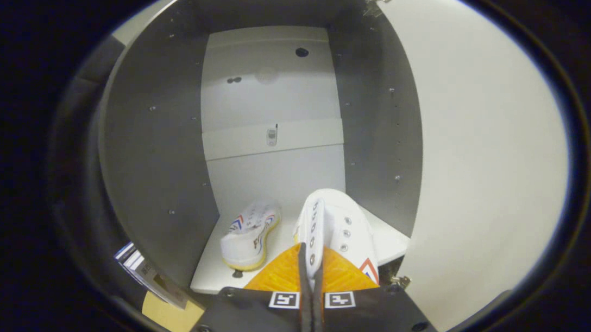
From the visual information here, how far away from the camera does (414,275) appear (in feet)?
0.595

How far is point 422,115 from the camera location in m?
0.167

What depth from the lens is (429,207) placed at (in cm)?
17.1

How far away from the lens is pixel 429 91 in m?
0.143

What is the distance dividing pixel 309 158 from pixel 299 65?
0.276 meters

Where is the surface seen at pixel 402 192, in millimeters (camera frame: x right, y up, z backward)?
(165, -46, -237)

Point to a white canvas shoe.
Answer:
(338, 229)

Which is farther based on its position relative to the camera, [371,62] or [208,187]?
[208,187]

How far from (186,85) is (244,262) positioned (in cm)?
37.2

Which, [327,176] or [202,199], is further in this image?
[327,176]

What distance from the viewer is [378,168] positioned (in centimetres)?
29.8

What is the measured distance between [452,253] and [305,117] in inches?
16.42

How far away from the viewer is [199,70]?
1.071ft

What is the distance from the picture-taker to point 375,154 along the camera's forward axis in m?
0.303

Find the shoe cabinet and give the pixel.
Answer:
(151, 161)

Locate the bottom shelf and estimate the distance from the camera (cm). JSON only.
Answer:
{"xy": [211, 275], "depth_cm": 18.6}

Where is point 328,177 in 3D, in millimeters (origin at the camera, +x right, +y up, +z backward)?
(84, -34, -449)

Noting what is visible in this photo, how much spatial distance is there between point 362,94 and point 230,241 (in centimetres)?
36.2

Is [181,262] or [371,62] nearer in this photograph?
[181,262]

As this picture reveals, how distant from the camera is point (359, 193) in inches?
15.30
